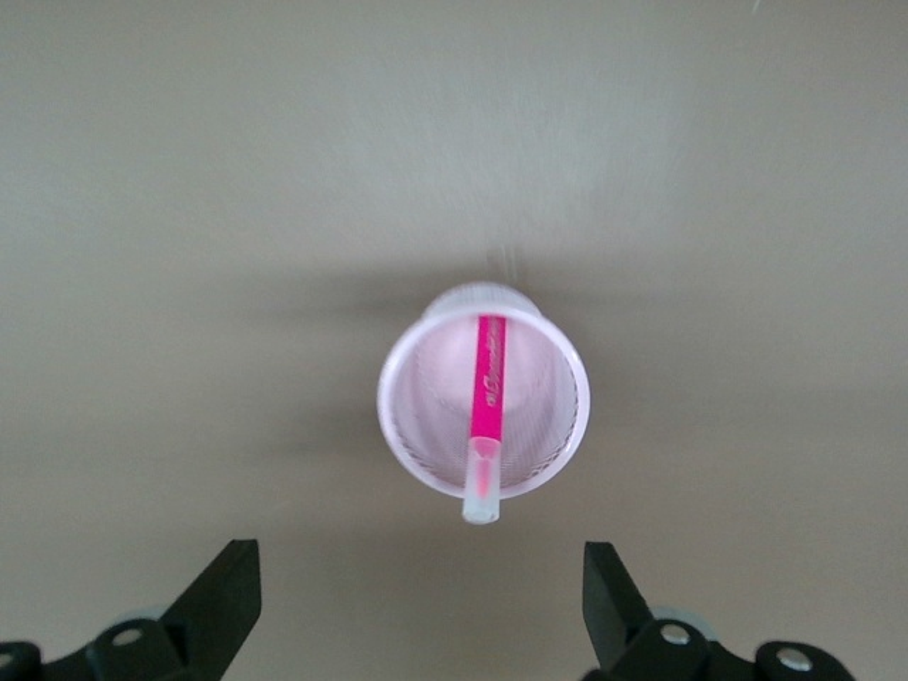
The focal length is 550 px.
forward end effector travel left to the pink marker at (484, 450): 8.4 centimetres.
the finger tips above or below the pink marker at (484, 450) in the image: Below.
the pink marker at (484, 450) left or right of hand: Right.
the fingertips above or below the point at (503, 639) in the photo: Above.
